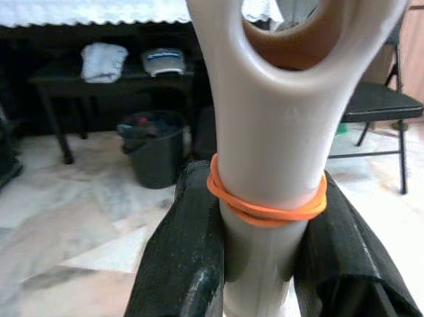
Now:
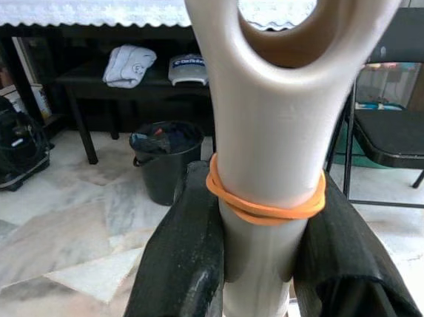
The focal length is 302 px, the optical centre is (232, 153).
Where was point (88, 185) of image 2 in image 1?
[72, 183]
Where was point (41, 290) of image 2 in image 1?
[61, 276]
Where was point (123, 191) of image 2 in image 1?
[111, 183]
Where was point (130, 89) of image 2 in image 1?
[110, 83]
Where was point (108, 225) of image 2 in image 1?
[107, 212]
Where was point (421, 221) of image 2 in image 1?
[368, 169]
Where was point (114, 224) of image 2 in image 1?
[113, 211]
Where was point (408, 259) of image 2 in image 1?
[363, 197]
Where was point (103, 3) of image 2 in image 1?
[76, 2]
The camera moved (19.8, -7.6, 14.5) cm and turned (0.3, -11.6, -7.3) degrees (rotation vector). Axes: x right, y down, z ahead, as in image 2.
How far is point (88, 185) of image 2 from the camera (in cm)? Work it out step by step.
In image 1: (72, 183)
Lens distortion: small
Corrected for the turn = (72, 183) rotated by (-0.3, 11.6, 7.3) degrees = (141, 167)
Disparity in x = 141 - 88 = 53 px
Pixels from centre = 141 - 232 = -91 px
Depth = (focal length * move right - pixels from centre * move ahead) / disparity = (302 * 19.8 - (-91) * 14.5) / 53 = (5979.6 - (-1319.5)) / 53 = 7299.1 / 53 = 137.7 cm
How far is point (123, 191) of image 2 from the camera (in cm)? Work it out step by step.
In image 1: (111, 183)
Lens distortion: small
Corrected for the turn = (111, 183) rotated by (-0.3, 11.6, 7.3) degrees = (175, 172)
Disparity in x = 175 - 123 = 52 px
Pixels from centre = 175 - 232 = -57 px
Depth = (focal length * move right - pixels from centre * move ahead) / disparity = (302 * 19.8 - (-57) * 14.5) / 52 = (5979.6 - (-826.5)) / 52 = 6806.1 / 52 = 130.9 cm
